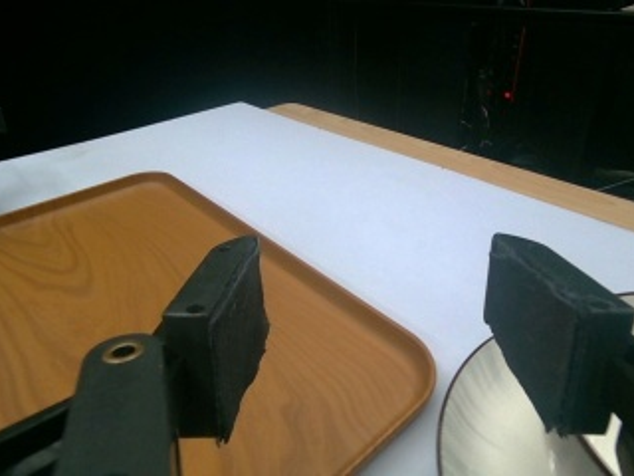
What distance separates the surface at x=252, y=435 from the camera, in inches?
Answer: 8.2in
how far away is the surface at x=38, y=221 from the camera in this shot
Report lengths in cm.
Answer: 40.6cm
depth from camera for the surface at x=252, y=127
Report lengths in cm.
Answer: 60.6cm
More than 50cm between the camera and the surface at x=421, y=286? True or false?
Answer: False
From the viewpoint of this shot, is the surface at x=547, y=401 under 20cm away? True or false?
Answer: True
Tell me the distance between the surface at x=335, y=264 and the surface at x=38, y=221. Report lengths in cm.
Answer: 28.4cm
